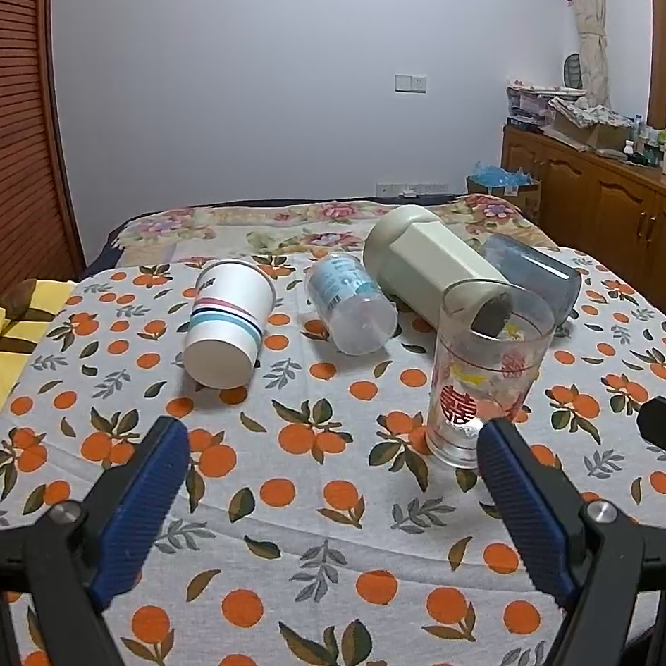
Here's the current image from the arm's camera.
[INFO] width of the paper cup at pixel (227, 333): 5.6 cm.
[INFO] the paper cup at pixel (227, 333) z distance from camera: 29.4 cm.
